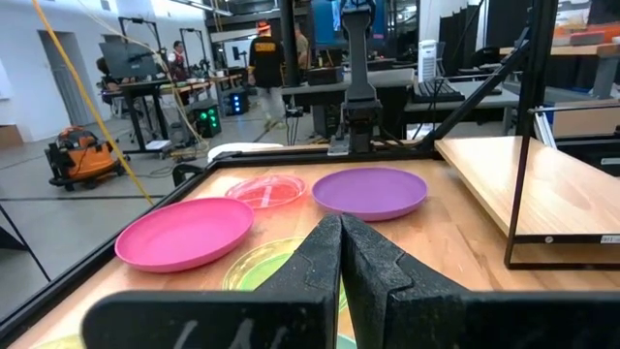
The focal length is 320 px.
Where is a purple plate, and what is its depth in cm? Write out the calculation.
Position in the image: (375, 193)
Edge pixels: (313, 194), (426, 194)
Size in pixels = 426 - 313 = 113 px
Actual size ≈ 19.1 cm
Depth = focal length * actual size / size in pixels = 320 * 19.1 / 113 = 54.1 cm
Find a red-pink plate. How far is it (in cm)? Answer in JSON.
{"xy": [188, 233], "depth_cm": 48.9}
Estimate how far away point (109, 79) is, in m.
4.012
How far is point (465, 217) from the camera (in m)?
0.464
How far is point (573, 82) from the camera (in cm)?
214.4
